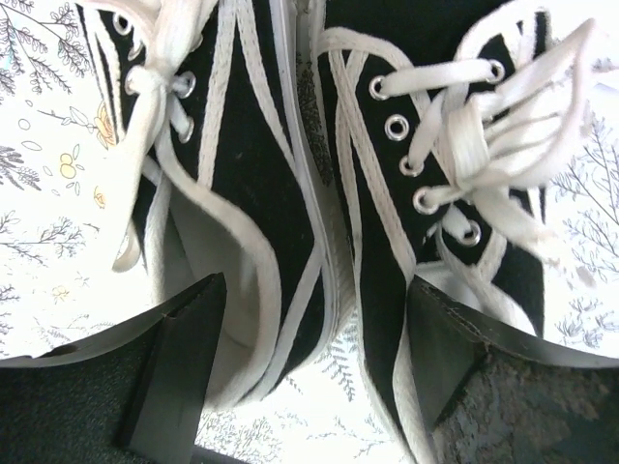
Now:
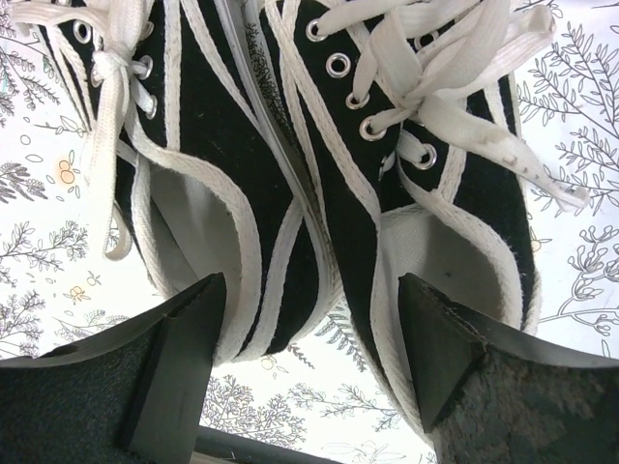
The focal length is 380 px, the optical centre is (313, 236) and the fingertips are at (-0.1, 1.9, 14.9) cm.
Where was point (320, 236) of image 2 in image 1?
[333, 284]
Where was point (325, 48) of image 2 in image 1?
[386, 108]
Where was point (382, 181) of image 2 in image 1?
[422, 248]
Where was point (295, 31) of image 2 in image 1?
[358, 84]
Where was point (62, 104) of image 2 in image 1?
[73, 95]
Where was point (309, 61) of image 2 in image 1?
[368, 117]
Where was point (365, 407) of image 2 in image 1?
[346, 435]
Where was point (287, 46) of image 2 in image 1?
[347, 97]
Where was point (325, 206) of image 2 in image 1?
[362, 262]
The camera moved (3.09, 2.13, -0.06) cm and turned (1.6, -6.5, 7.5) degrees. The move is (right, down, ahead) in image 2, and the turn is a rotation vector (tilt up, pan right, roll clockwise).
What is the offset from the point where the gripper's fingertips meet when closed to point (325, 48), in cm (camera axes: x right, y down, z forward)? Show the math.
Same point in image 1: (386, 108)
Lens distortion: small
With the camera's turn undone = (386, 108) rotated by (-1.6, 6.5, -7.5) degrees = (414, 105)
Parallax in x = 414 − 325 = 89 px
Pixels from centre = 414 − 313 = 101 px
Depth = (focal length × move right − pixels from centre × move ahead) ÷ parallax = (380 × 3.09 − 101 × (-0.06)) ÷ 89 = (1174.2 − (-6.06)) ÷ 89 = 1180.26 ÷ 89 = 13.3 cm
Right of the camera = (x − centre x) × depth ÷ focal length = (325 − 313) × 13.3 ÷ 380 = 0.4 cm
Down from the camera = (y − centre y) × depth ÷ focal length = (48 − 236) × 13.3 ÷ 380 = -6.6 cm
Offset = (right, down, depth) − fingertips = (0.4, -6.6, 13.3) − (-0.1, 1.9, 14.9) = (0.5, -8.5, -1.6) cm
Between the fingers? no
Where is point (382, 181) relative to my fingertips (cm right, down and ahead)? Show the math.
Same point in image 1: (422, 248)
Lens distortion: small
With the camera's turn undone = (422, 248) rotated by (-1.6, 6.5, -7.5) degrees = (472, 241)
Parallax in x = 472 − 382 = 90 px
Pixels from centre = 472 − 313 = 159 px
Depth = (focal length × move right − pixels from centre × move ahead) ÷ parallax = (380 × 3.09 − 159 × (-0.06)) ÷ 90 = (1174.2 − (-9.54)) ÷ 90 = 1183.74 ÷ 90 = 13.2 cm
Right of the camera = (x − centre x) × depth ÷ focal length = (382 − 313) × 13.2 ÷ 380 = 2.4 cm
Down from the camera = (y − centre y) × depth ÷ focal length = (181 − 236) × 13.2 ÷ 380 = -1.9 cm
Offset = (right, down, depth) − fingertips = (2.4, -1.9, 13.2) − (-0.1, 1.9, 14.9) = (2.5, -3.8, -1.7) cm
Between the fingers? no
